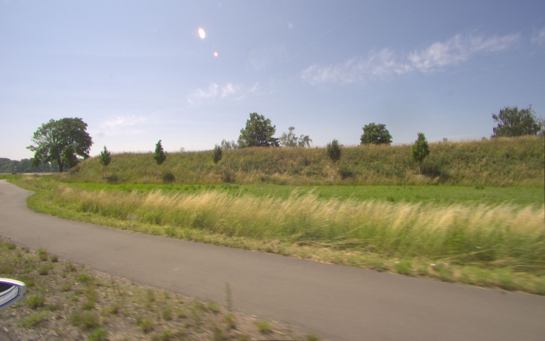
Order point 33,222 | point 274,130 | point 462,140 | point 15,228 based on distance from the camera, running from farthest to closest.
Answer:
point 274,130 > point 462,140 > point 33,222 > point 15,228

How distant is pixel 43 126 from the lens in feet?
253

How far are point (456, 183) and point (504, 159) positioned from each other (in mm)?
8719

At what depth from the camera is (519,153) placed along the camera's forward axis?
37701mm

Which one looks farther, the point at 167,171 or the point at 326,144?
the point at 167,171

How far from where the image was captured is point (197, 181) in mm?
43489

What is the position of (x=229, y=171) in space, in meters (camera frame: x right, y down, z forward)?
(-6.90, -0.67, 44.45)

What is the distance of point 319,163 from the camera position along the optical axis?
4361cm

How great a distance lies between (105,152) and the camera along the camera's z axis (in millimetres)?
48248

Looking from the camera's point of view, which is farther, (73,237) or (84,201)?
(84,201)

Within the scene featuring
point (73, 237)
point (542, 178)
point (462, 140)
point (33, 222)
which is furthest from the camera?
point (462, 140)

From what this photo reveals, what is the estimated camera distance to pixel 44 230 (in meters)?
8.84

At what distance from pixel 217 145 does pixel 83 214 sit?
1282 inches

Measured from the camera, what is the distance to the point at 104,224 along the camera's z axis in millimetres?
9993

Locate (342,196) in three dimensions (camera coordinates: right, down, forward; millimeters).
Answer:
(5611, 1593, 22569)

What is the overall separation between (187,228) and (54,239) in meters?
3.52

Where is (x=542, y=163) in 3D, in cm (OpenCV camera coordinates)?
(3479, -147, 3600)

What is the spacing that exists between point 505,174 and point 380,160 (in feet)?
49.3

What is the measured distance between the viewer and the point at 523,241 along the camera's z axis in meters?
5.32

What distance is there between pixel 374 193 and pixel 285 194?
27.0 ft

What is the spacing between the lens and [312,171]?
137ft

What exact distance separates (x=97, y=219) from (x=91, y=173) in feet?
156
